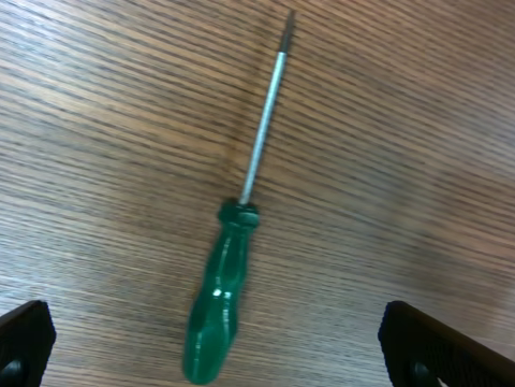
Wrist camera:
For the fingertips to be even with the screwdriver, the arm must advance 22 mm.
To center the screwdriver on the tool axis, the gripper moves 2 mm left and 24 mm down.
